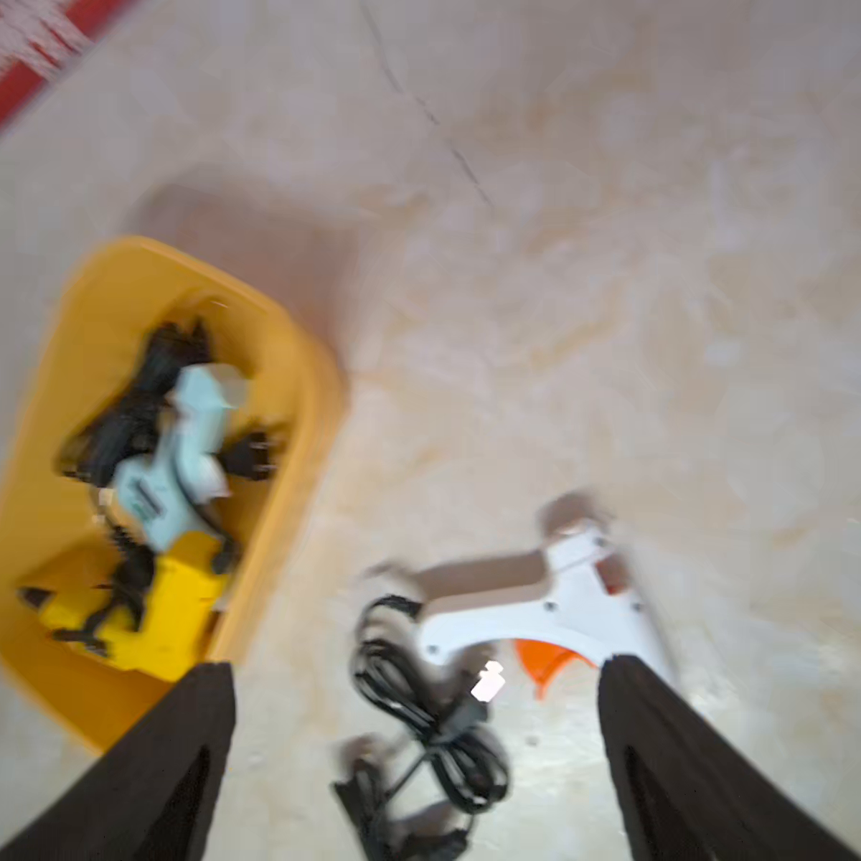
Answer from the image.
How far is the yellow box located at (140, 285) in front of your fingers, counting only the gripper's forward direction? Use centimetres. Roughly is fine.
Roughly 22 cm ahead of the tips.
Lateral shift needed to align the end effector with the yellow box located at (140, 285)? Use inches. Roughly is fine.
6 in left.
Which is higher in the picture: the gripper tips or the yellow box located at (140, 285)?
In the picture, the yellow box located at (140, 285) appears higher than the gripper tips.
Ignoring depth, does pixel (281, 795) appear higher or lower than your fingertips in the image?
Pixel (281, 795) is lower in the image.
